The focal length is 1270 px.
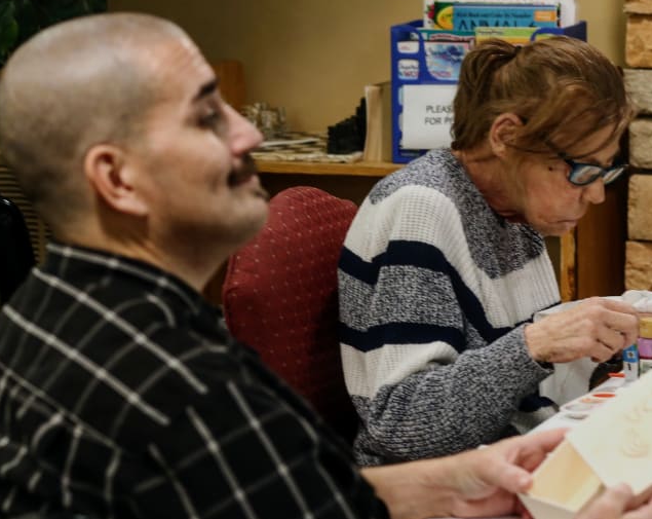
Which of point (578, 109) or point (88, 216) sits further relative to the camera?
point (578, 109)

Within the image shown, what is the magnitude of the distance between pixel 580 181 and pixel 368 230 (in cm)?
35

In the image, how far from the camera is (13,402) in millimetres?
1132

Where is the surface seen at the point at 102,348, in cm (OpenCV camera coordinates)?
(-19, 8, 109)

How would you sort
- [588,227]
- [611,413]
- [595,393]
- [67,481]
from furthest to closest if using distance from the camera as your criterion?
1. [588,227]
2. [595,393]
3. [611,413]
4. [67,481]

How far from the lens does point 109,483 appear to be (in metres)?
1.04

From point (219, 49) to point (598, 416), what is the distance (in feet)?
10.3

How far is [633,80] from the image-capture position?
11.2 ft

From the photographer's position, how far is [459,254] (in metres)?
1.95

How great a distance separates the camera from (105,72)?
3.77ft

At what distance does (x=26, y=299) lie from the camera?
3.89ft

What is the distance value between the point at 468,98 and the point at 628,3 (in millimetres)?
1473

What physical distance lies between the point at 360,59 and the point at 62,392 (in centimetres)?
307

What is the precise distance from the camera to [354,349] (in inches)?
78.2

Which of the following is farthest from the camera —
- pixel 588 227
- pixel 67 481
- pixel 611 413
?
pixel 588 227

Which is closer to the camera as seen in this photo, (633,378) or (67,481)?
(67,481)

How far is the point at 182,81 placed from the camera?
3.89ft

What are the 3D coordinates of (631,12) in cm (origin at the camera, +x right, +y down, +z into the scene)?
(82, -66, 338)

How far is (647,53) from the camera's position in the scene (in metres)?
3.40

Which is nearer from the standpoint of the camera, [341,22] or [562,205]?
[562,205]

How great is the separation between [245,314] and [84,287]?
0.81 m

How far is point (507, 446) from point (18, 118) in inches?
25.7

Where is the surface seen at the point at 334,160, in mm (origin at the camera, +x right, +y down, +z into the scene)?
(24, -285, 3667)
